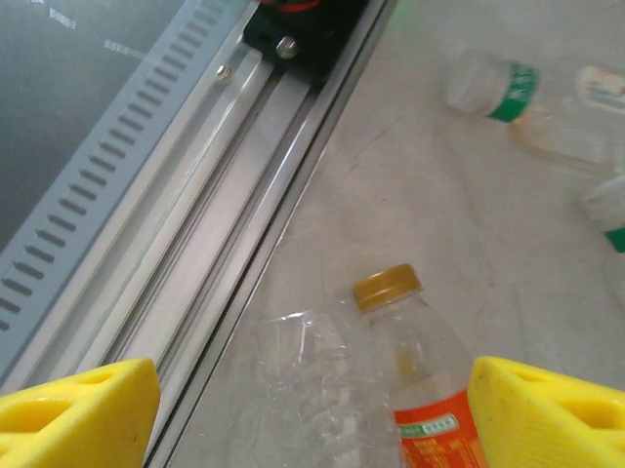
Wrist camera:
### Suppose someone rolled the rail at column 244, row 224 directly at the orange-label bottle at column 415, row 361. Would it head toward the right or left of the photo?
Right.

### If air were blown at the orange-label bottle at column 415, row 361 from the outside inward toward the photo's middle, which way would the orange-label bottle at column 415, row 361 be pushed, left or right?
Left.

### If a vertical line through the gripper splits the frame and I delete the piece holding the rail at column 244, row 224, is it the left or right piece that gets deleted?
Left.

